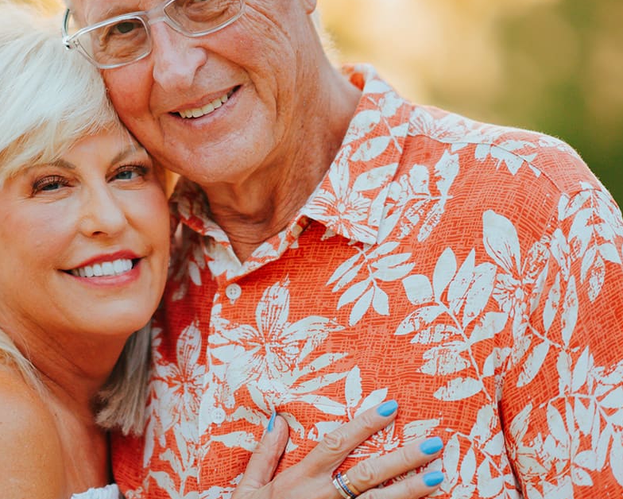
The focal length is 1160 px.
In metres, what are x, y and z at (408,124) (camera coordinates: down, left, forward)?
(-0.25, -0.20, 2.36)

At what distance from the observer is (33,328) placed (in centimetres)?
253

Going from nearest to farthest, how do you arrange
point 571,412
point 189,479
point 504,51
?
1. point 571,412
2. point 189,479
3. point 504,51

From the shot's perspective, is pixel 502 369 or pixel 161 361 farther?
pixel 161 361

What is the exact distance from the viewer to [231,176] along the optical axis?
232 cm

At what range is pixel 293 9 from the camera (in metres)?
2.35

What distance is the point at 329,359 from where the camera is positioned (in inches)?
86.1

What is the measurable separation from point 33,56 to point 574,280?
48.0 inches

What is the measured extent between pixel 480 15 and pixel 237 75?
429cm

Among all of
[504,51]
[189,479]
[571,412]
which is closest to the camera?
[571,412]

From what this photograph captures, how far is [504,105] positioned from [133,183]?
419 cm

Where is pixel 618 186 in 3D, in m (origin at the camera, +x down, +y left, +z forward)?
(-0.33, -1.61, 6.25)

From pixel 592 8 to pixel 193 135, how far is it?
4.25 m

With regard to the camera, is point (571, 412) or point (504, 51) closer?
point (571, 412)

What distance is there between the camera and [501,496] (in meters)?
2.08

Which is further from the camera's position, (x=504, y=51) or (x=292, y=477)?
(x=504, y=51)

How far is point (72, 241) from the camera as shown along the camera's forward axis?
240cm

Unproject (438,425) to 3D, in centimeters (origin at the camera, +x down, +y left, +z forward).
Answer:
(31, -23, 210)

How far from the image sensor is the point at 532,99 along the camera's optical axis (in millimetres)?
6256

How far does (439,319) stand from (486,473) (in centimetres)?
28

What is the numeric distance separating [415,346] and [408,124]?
485 mm

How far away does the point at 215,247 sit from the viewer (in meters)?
2.48

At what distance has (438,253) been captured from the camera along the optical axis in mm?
2158
